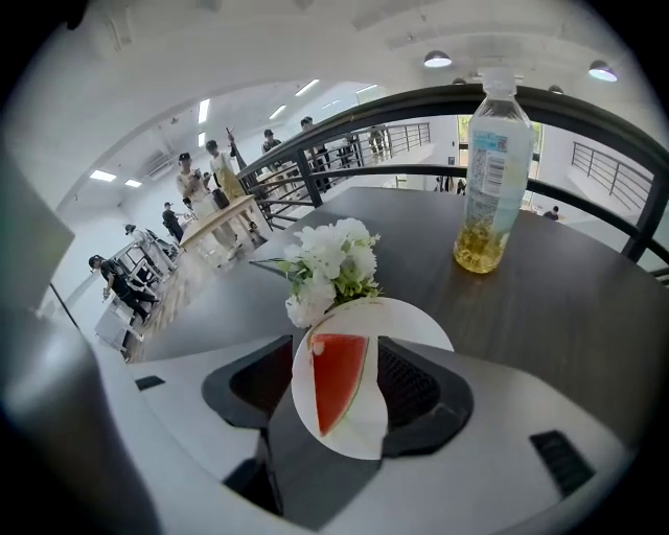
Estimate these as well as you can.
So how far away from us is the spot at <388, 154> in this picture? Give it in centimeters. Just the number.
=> 396.1
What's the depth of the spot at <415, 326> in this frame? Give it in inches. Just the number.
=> 5.5
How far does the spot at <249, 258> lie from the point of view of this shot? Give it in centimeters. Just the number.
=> 36.9
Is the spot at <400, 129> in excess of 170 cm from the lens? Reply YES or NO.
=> YES
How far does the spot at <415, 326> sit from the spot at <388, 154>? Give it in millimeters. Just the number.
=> 5231
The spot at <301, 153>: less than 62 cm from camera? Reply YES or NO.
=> NO
